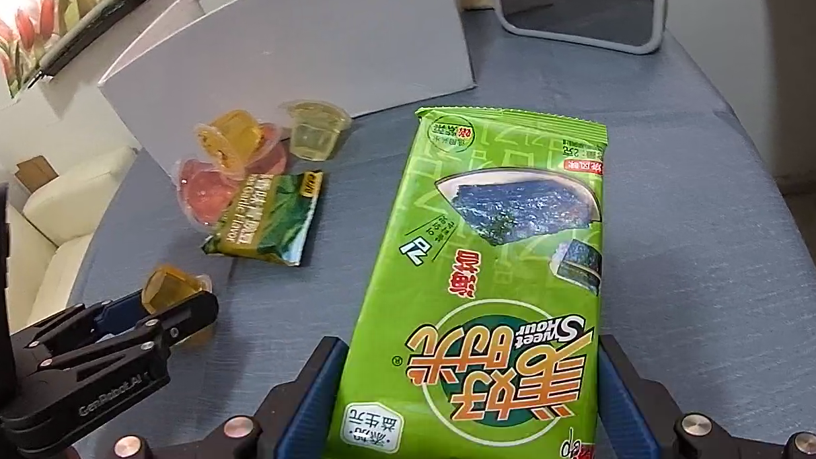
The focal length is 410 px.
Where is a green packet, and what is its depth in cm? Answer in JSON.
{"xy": [465, 412], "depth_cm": 9.6}
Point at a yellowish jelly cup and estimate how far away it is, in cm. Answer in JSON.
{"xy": [316, 126], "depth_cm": 25.6}
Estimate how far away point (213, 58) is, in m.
0.23
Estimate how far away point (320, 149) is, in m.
0.26
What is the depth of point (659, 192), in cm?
20.2
